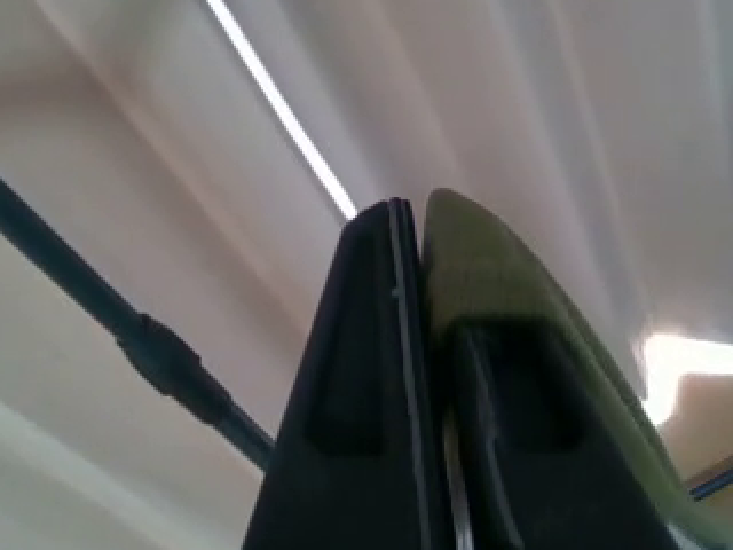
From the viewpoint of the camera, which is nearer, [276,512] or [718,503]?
[276,512]

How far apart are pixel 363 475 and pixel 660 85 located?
0.761 metres

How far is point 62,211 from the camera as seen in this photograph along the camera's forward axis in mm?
634

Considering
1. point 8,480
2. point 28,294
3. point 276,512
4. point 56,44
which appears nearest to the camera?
point 276,512

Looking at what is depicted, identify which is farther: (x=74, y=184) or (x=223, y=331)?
(x=223, y=331)

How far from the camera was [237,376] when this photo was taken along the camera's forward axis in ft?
2.794

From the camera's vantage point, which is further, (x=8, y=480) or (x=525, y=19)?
(x=8, y=480)

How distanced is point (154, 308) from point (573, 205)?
445mm

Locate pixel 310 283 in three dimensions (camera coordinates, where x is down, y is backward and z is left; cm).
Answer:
(0.8, -80.3, 6.1)

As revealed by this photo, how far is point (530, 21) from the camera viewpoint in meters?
0.652

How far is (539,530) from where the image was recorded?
0.076 meters

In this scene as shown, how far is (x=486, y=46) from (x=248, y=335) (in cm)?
40.4

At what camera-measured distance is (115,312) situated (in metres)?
0.410

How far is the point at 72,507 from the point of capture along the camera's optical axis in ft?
3.176

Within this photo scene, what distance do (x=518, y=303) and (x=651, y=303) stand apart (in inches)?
40.59

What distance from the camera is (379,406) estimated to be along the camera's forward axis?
9.1cm

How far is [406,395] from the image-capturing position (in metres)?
0.091

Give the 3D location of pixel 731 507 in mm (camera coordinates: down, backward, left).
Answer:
(312, -1016, -488)

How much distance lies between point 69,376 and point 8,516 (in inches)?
10.39

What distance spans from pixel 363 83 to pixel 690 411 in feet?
2.507

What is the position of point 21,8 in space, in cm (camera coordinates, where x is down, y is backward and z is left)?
(-19.7, -54.6, 25.5)

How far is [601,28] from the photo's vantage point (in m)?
0.700

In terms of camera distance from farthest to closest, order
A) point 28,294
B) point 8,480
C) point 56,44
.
point 8,480 > point 28,294 > point 56,44
